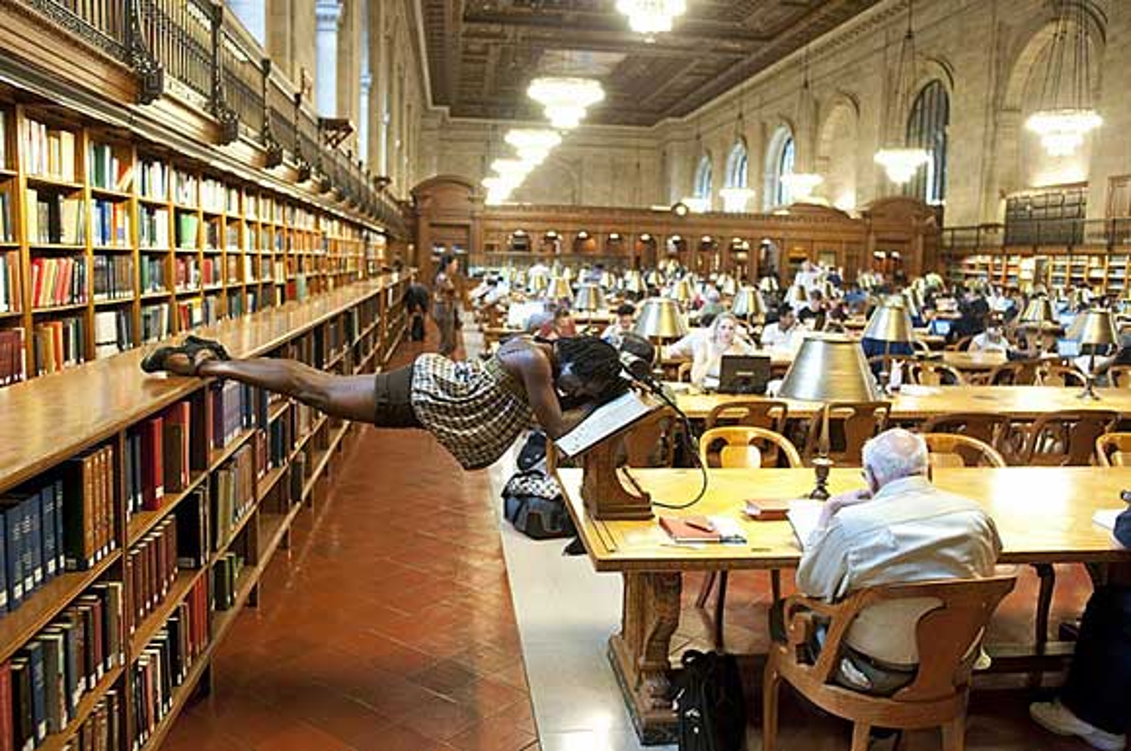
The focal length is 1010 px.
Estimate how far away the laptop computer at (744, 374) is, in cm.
575.0
